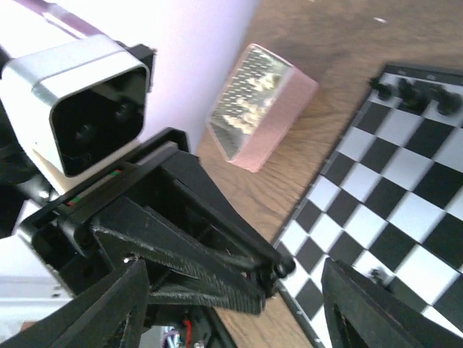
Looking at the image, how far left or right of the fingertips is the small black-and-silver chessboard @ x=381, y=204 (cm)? Right by 13.8 centimeters.
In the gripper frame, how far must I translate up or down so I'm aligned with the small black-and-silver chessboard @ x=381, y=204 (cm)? Down by 6.5 centimeters.
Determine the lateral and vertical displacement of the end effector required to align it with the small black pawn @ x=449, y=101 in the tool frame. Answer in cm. Right by 17.7 centimeters and up by 2.8 centimeters.
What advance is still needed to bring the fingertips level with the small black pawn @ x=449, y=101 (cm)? 16.4 centimeters.
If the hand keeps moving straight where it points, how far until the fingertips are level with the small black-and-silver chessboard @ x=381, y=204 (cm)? 15.5 centimeters.
